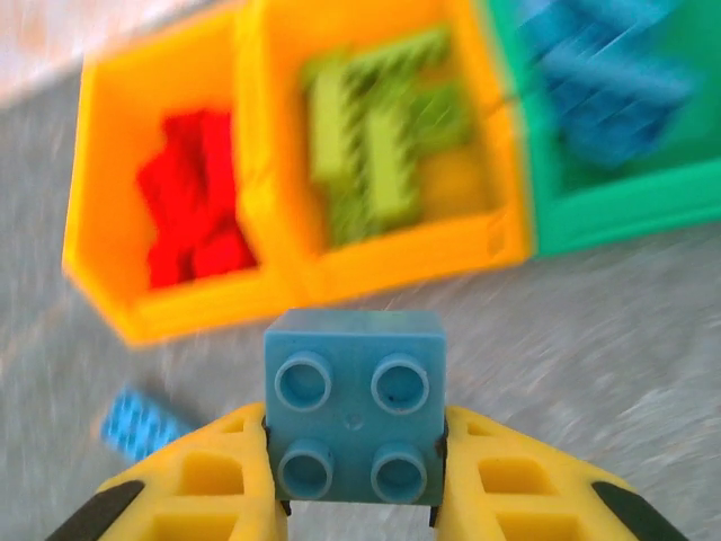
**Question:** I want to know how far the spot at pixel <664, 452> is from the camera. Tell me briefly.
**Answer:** About 20.1cm from the camera.

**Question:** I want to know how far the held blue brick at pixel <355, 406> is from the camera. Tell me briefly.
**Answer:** About 8.0cm from the camera.

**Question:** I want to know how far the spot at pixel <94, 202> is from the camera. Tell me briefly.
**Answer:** About 25.5cm from the camera.

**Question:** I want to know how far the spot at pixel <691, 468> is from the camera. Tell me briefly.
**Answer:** About 19.7cm from the camera.

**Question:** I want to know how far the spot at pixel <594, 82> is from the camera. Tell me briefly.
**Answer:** About 20.1cm from the camera.

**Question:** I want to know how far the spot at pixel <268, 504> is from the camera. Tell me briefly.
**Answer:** About 5.8cm from the camera.

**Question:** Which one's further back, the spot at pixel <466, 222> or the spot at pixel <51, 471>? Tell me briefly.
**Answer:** The spot at pixel <51, 471>, I'd say.

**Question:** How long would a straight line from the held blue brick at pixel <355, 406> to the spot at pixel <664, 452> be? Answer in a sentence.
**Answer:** I'd say 19.5cm.

